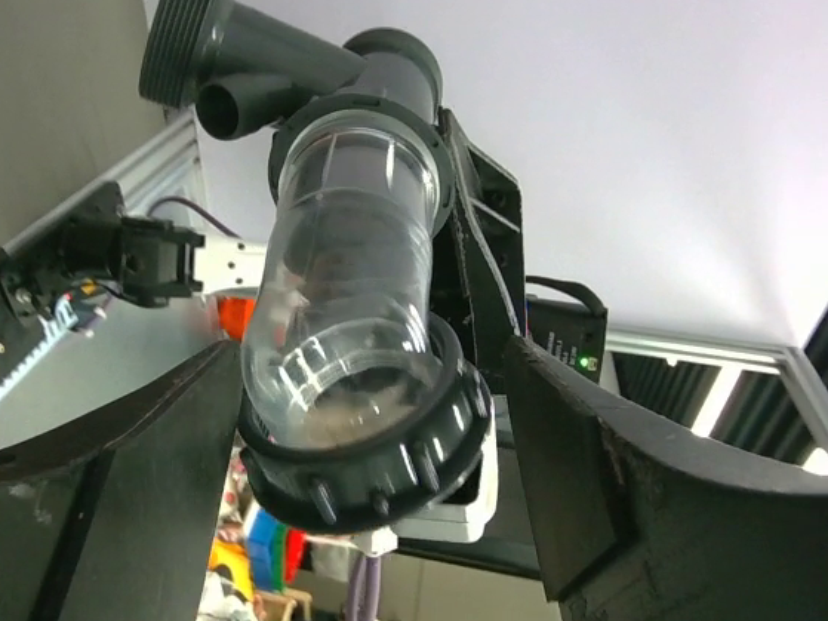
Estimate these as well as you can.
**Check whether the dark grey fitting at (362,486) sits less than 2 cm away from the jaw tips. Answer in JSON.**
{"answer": false}

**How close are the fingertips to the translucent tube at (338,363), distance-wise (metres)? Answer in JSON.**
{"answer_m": 0.013}

